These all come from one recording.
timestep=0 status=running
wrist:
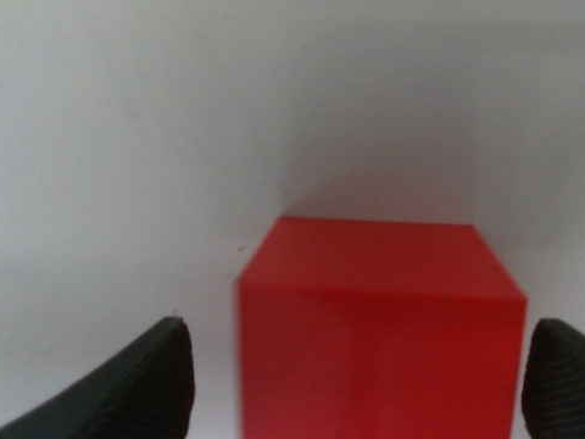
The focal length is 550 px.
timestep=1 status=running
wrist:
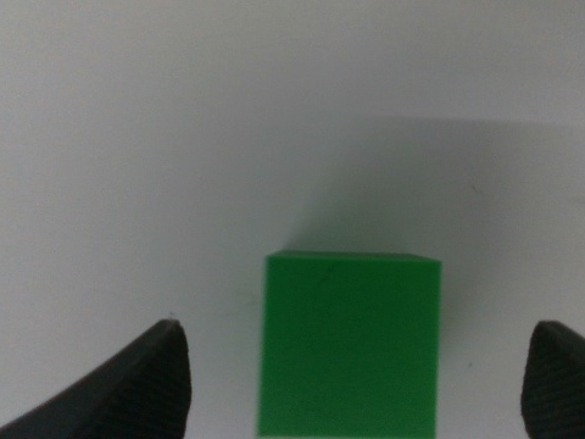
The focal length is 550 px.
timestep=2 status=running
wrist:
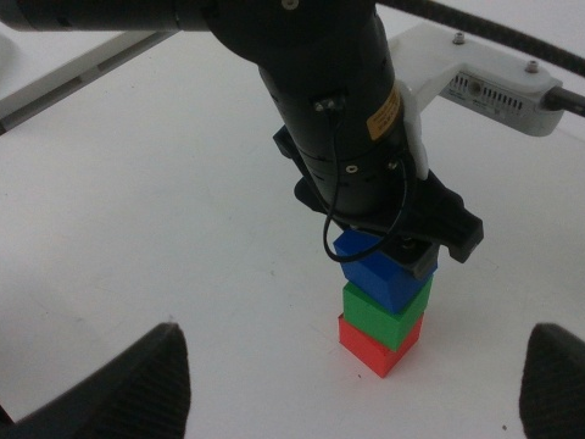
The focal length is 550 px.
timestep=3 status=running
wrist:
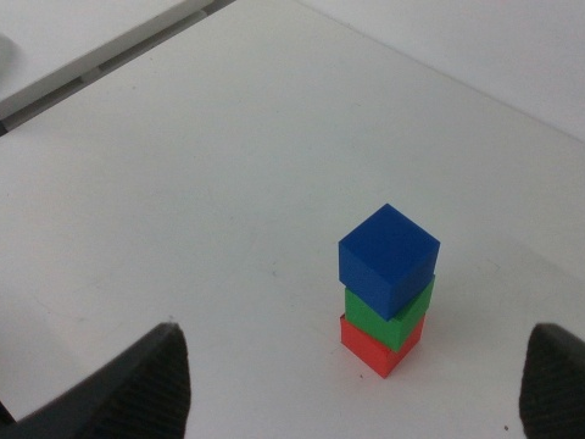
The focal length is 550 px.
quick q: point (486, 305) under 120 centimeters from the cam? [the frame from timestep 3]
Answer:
Yes.
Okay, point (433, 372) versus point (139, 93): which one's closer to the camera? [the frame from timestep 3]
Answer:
point (433, 372)
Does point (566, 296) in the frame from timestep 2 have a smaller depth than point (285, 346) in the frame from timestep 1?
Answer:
No.
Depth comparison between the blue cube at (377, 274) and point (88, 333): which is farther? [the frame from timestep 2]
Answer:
point (88, 333)
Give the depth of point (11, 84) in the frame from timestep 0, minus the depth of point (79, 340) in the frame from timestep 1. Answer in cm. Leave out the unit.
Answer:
-5.5
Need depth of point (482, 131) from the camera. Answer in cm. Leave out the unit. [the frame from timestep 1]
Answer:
19.8
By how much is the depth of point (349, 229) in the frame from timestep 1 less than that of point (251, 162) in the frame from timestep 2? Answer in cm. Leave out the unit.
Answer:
43.0
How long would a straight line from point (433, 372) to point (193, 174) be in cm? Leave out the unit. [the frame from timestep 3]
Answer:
32.8
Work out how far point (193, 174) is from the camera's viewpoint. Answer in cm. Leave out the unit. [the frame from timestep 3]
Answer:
61.6
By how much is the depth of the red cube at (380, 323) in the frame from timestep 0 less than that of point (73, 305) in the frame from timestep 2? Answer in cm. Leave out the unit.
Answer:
43.0
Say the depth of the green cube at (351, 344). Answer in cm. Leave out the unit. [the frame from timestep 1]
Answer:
15.3
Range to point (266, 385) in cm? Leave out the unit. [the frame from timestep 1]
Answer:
15.5
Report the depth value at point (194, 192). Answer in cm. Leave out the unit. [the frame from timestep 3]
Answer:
60.2
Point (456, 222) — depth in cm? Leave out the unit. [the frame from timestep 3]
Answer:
55.2
